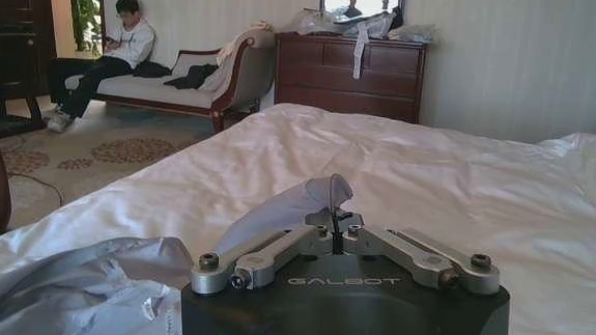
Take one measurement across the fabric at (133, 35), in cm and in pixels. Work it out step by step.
True span ≈ 47.4 cm
Opposite edges: (122, 59), (143, 18)
Span in pixels = √((143 − 122)² + (59 − 18)²) = 46 px
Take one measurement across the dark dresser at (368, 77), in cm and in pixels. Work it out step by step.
True span ≈ 114.5 cm
Opposite edges: (277, 69), (422, 83)
Span in pixels = √((422 − 277)² + (83 − 69)²) = 146 px
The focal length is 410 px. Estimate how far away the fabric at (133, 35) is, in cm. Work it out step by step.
Depth = focal length × true span ÷ span in pixels = 410 × 47.4 ÷ 46 = 422.5 cm
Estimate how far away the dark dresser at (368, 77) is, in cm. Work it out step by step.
Depth = focal length × true span ÷ span in pixels = 410 × 114.5 ÷ 146 = 321.5 cm
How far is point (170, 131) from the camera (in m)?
3.530
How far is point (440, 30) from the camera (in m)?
3.325
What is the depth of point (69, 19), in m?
4.792
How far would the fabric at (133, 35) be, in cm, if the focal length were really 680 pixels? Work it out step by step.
Depth = focal length × true span ÷ span in pixels = 680 × 47.4 ÷ 46 = 700.7 cm
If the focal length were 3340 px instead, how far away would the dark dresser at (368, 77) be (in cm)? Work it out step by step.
Depth = focal length × true span ÷ span in pixels = 3340 × 114.5 ÷ 146 = 2619.4 cm
